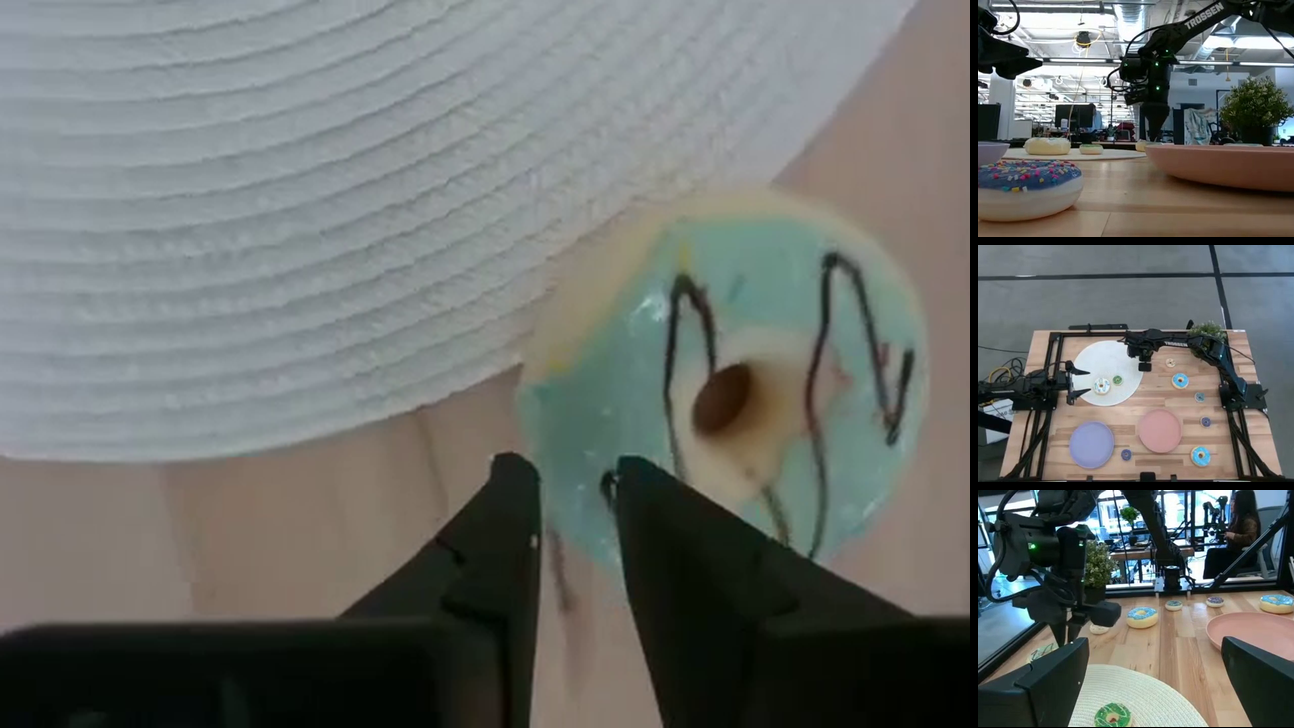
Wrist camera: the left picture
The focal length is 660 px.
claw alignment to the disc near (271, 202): 5.6 centimeters left / 4.2 centimeters up
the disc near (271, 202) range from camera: 11.8 centimeters
